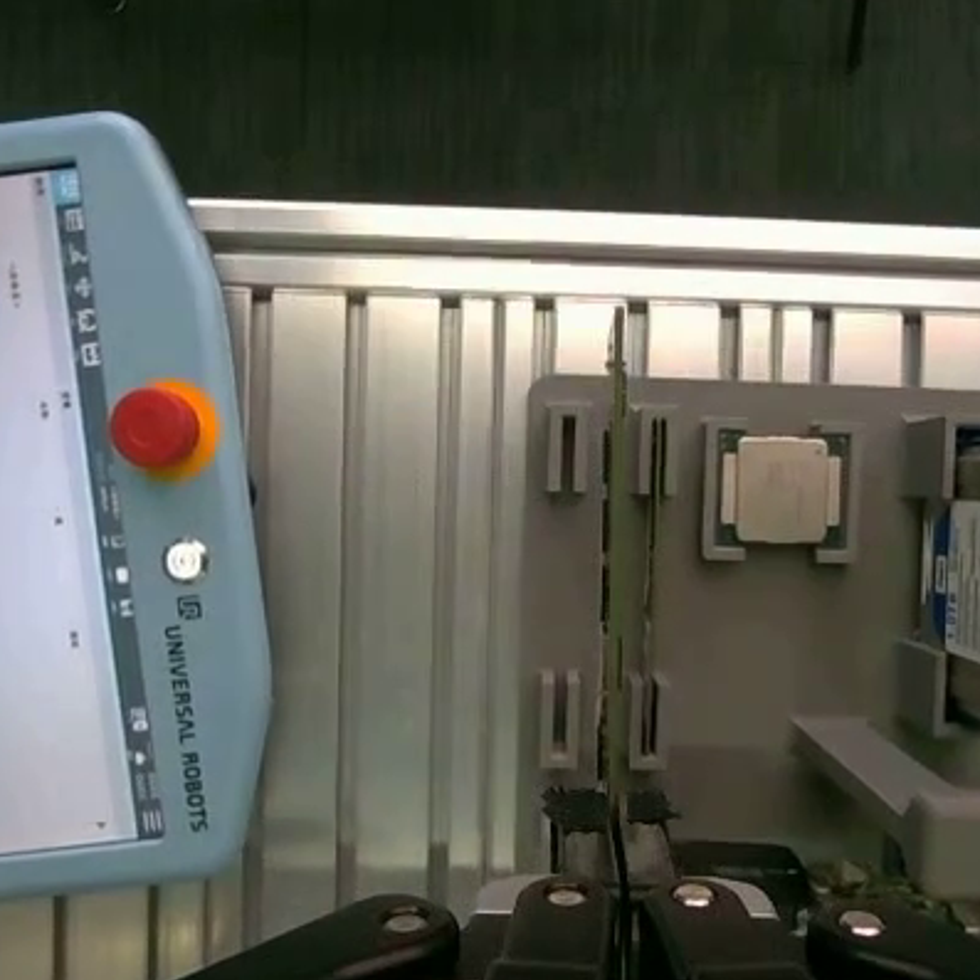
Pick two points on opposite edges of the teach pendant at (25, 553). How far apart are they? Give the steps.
Physical size ≈ 29.8 cm
Edges: (25, 122), (25, 894)
Size in pixels = 894 − 122 = 772 px
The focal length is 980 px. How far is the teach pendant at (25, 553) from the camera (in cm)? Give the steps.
Depth = focal length × physical size / size in pixels = 980 × 29.8 / 772 = 37.8 cm
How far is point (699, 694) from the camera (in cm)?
41.1
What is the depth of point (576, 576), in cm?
41.0
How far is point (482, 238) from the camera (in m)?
0.412
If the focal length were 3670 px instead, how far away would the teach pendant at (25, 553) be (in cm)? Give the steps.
Depth = focal length × physical size / size in pixels = 3670 × 29.8 / 772 = 141.7 cm
